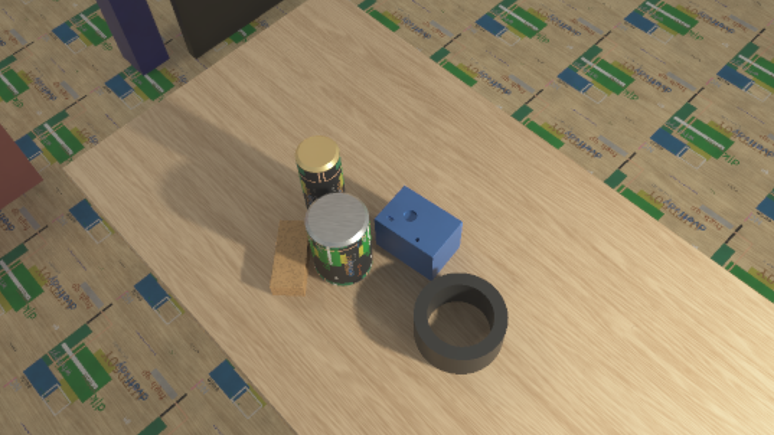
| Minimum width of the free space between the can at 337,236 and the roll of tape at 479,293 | 7.8 cm |
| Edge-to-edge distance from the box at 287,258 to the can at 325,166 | 0.8 cm |
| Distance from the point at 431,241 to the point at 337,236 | 11.8 cm |
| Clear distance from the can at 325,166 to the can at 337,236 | 1.6 cm |
